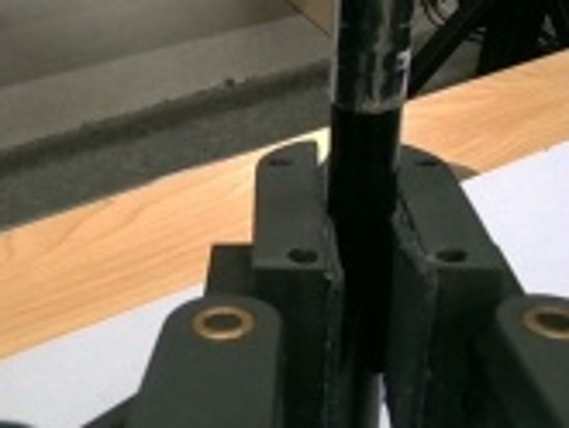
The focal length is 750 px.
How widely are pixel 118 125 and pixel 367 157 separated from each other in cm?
140.6

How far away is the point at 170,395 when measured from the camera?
2.46 inches

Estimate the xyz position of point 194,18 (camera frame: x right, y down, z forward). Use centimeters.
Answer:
(-21.6, -46.9, 176.3)

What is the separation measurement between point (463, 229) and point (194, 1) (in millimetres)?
1841

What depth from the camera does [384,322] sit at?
95 millimetres

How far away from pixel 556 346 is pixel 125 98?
4.946ft

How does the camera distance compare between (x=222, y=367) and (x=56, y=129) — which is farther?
(x=56, y=129)

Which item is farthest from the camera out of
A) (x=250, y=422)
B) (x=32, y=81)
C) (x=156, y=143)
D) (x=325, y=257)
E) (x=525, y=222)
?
(x=32, y=81)

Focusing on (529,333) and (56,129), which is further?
(56,129)

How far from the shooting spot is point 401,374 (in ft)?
0.29

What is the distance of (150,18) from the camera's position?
5.748 ft

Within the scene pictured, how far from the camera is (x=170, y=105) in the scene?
1502 millimetres

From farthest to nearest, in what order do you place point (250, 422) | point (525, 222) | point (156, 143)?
point (156, 143) → point (525, 222) → point (250, 422)

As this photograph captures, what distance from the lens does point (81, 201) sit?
129.3 cm

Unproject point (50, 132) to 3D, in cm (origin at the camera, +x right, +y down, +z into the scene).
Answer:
(-45.2, -15.7, 142.1)

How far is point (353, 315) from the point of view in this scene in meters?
0.10

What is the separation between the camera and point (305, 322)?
79 millimetres

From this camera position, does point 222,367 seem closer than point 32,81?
Yes

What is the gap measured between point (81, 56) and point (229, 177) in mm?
1299

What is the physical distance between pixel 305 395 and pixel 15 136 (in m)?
1.44

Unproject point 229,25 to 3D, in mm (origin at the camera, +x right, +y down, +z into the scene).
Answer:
(-131, -447, 1743)

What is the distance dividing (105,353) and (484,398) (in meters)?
0.26

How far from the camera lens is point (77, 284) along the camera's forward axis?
36.7 cm
